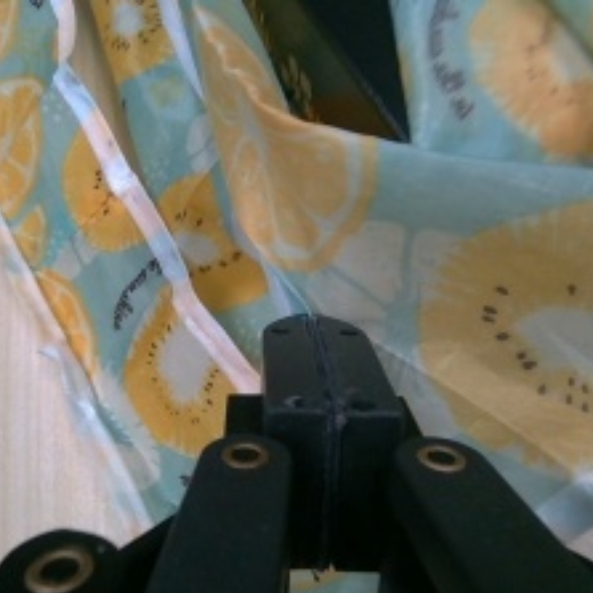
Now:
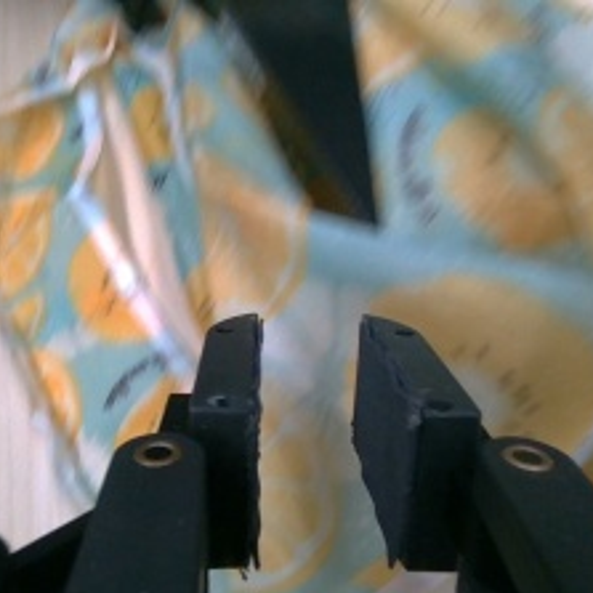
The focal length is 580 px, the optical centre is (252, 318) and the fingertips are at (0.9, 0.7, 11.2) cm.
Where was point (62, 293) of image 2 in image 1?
[60, 200]
